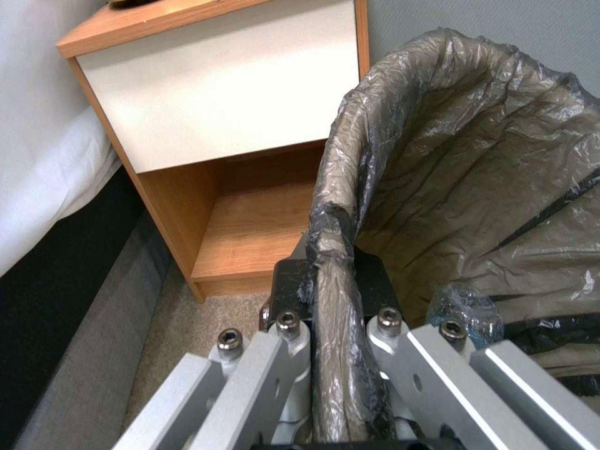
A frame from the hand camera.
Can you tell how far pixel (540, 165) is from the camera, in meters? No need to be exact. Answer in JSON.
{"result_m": 0.17}
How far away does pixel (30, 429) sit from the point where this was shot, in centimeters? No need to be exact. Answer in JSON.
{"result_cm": 40}
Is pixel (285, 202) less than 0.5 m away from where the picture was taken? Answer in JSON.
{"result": false}
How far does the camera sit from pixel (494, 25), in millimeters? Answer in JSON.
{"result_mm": 510}
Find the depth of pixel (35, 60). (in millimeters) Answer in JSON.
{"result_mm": 405}
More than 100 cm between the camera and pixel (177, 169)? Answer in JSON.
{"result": false}
